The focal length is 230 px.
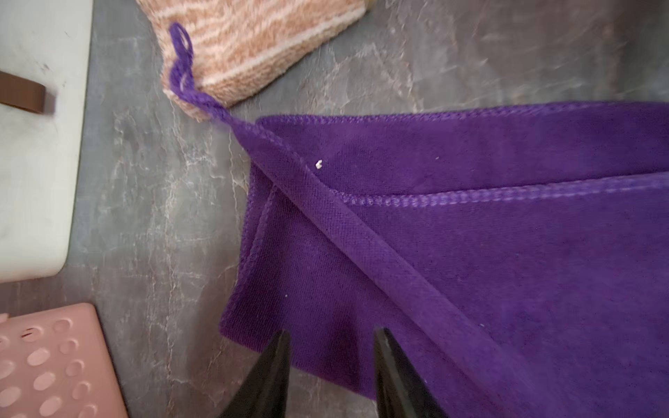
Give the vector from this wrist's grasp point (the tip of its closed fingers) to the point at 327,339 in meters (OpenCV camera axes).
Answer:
(-0.003, 0.019, 0.036)

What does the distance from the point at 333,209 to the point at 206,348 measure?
130 mm

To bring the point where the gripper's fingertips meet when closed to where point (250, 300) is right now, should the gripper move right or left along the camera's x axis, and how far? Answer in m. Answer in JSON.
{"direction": "left", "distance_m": 0.051}

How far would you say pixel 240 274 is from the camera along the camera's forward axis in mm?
149

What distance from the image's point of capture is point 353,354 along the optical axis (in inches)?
5.03

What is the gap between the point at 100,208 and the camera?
0.20m

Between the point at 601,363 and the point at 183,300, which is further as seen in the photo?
the point at 183,300

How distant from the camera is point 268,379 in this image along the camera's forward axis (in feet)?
0.22

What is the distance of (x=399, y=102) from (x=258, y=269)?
124 mm

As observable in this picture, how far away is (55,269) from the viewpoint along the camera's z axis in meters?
0.20

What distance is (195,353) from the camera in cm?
16.2

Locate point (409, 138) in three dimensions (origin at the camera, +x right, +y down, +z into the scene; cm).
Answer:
(4.2, -3.5, 12.7)

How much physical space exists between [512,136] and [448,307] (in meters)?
0.08

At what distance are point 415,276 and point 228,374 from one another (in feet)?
0.45

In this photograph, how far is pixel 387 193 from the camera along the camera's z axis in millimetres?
128

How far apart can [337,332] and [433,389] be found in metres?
0.05

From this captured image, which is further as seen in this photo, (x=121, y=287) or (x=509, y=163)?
(x=121, y=287)

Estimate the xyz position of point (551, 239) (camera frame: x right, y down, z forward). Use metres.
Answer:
(0.097, 0.013, 0.104)

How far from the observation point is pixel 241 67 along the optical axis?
140mm

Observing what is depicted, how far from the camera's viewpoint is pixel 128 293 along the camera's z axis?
0.18 m

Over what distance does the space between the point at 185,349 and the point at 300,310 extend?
3.82 inches

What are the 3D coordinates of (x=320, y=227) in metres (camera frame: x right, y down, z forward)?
(-0.007, 0.010, 0.126)

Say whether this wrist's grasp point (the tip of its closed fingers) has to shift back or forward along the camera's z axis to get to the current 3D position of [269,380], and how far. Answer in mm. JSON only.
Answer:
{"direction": "back", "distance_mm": 28}

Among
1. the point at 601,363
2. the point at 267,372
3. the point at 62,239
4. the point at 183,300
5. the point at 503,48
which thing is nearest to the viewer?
the point at 267,372

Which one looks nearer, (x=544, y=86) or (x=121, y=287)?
(x=544, y=86)

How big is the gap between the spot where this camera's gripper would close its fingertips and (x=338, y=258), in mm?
43

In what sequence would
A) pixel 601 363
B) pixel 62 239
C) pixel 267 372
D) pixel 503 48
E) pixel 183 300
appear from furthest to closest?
pixel 62 239 → pixel 183 300 → pixel 503 48 → pixel 601 363 → pixel 267 372
